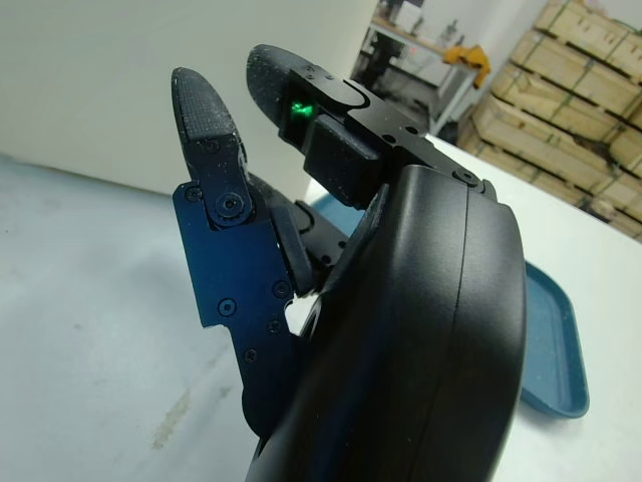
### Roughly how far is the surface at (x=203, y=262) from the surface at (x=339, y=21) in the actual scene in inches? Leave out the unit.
6.0

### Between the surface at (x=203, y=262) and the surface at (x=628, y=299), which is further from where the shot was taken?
surface at (x=628, y=299)

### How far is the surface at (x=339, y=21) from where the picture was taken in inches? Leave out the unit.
6.2

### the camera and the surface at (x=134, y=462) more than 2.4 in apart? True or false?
true

